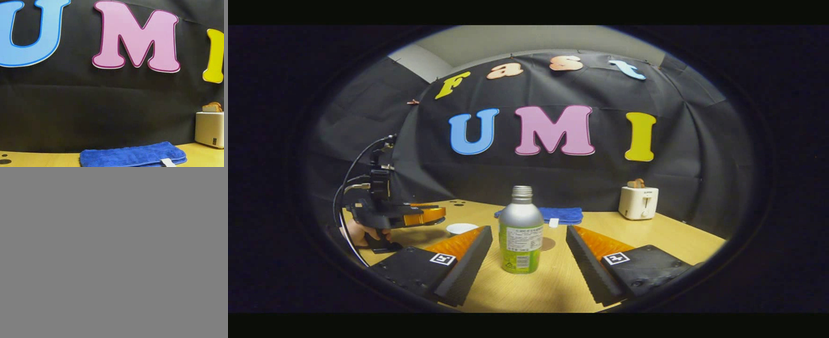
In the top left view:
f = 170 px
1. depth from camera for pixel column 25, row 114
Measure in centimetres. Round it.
52 cm.
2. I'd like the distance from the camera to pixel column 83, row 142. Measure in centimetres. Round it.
58 cm.
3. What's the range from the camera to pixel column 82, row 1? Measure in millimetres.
552 mm.
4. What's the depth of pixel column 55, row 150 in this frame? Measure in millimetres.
553 mm.
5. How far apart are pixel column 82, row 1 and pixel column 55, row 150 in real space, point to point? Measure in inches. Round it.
26 in.
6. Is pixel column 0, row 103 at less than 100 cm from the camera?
Yes.
